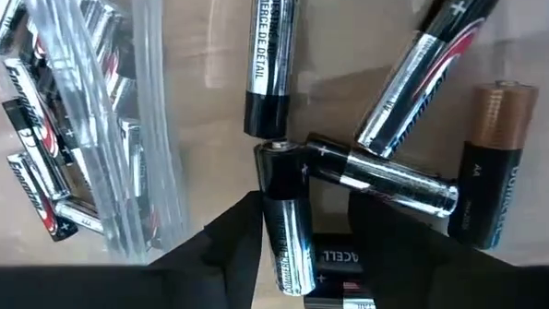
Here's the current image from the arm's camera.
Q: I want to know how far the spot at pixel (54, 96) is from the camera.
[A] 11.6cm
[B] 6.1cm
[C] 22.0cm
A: [A]
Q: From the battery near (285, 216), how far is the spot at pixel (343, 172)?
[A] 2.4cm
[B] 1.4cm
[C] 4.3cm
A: [A]
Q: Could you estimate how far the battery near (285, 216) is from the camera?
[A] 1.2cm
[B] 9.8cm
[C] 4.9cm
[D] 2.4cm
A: [B]
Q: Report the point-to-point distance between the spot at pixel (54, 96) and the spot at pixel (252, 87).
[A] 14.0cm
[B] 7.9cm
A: [B]
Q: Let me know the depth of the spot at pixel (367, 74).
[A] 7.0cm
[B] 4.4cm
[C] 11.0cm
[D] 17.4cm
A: [C]
